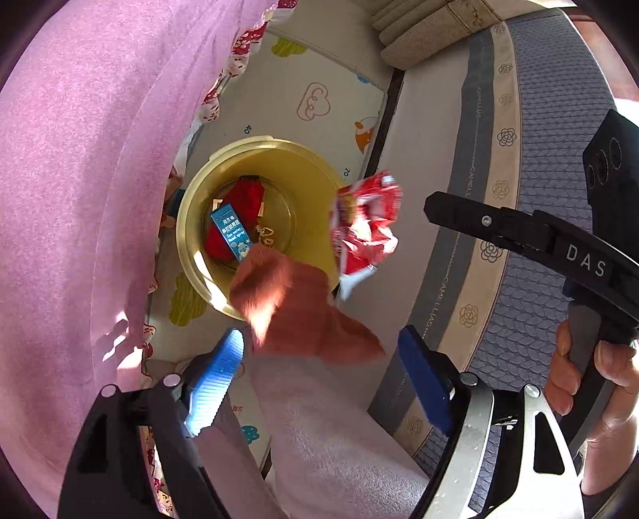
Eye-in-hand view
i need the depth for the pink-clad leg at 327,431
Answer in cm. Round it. 27
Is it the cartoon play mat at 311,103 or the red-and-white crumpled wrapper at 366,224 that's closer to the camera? red-and-white crumpled wrapper
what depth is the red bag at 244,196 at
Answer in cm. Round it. 51
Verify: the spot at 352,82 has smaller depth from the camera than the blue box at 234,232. nope
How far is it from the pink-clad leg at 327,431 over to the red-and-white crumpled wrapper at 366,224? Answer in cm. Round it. 27
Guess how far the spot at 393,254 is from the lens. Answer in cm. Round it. 52
